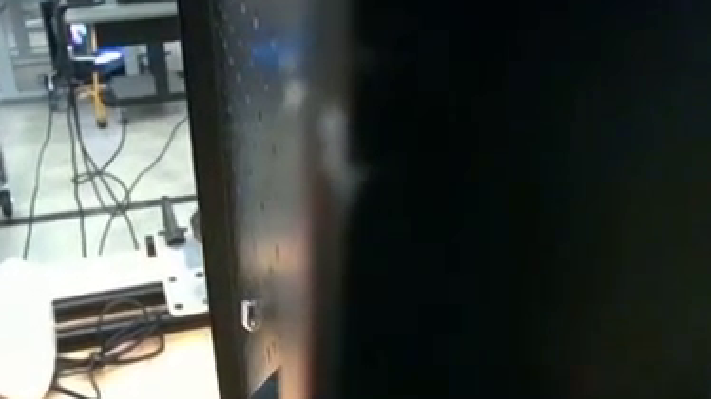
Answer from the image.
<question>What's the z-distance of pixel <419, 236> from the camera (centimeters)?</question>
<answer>About 4.1 centimeters from the camera.</answer>
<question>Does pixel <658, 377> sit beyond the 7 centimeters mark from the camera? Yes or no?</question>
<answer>No</answer>
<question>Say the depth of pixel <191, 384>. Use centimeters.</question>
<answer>50.4 centimeters.</answer>
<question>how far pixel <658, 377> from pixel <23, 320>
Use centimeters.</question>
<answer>The distance is about 37.5 centimeters.</answer>
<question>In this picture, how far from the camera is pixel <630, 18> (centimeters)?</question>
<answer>I'd say 3.7 centimeters.</answer>
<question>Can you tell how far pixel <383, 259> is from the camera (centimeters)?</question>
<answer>Pixel <383, 259> sits about 4.2 centimeters away.</answer>
